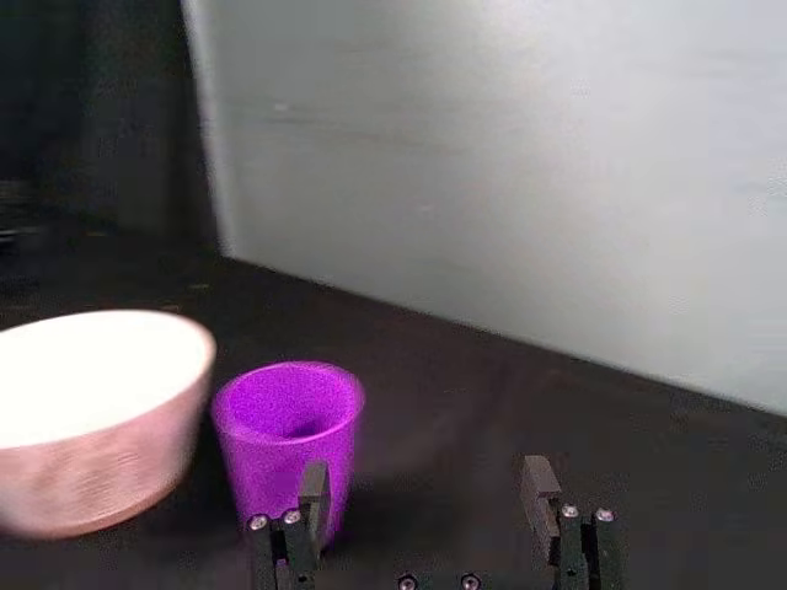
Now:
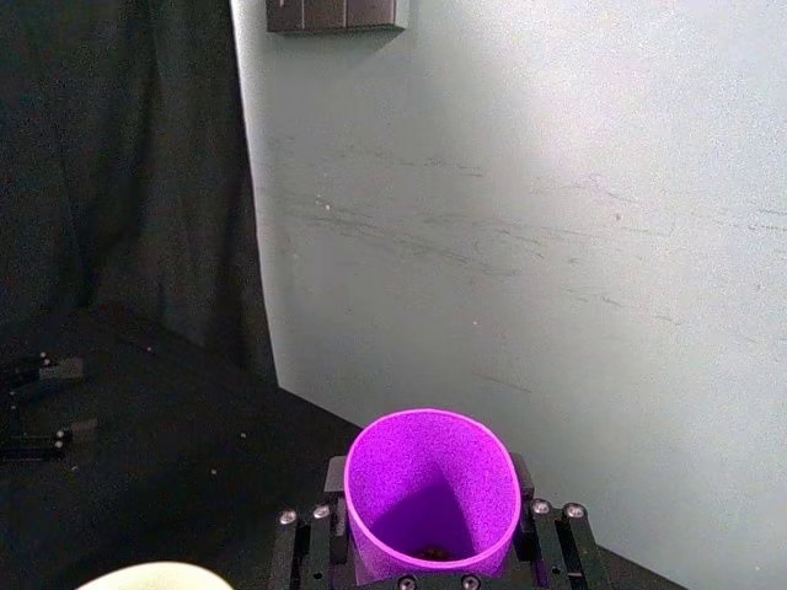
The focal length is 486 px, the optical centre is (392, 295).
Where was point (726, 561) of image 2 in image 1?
hidden
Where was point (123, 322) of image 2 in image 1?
[67, 218]
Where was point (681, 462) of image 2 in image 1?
[621, 321]
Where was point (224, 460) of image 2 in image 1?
[176, 302]
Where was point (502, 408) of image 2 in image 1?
[455, 293]
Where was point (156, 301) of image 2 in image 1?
[102, 209]
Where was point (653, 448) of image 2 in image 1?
[595, 310]
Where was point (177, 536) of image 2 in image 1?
hidden
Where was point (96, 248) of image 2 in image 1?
[33, 147]
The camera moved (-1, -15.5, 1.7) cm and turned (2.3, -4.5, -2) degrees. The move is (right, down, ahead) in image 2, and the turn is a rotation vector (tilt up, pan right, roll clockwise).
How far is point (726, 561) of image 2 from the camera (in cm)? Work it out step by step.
Same point in image 1: hidden, so can't triangulate
Estimated depth: about 67.5 cm
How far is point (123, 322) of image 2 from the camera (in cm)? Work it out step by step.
Same point in image 1: (67, 218)
Lens distortion: small
Without the rotation = (67, 218) rotated by (-2.3, 4.5, 2) degrees = (124, 231)
Parallax in y = 231 - 322 = -91 px
Pixels from centre = 231 - 295 = -64 px
Depth = (focal length * move down - pixels from centre * move ahead) / parallax = (486 * (-15.5) - (-64) * 1.7) / (-91) = (-7533 - (-108.8)) / (-91) = -7424.2 / (-91) = 81.6 cm
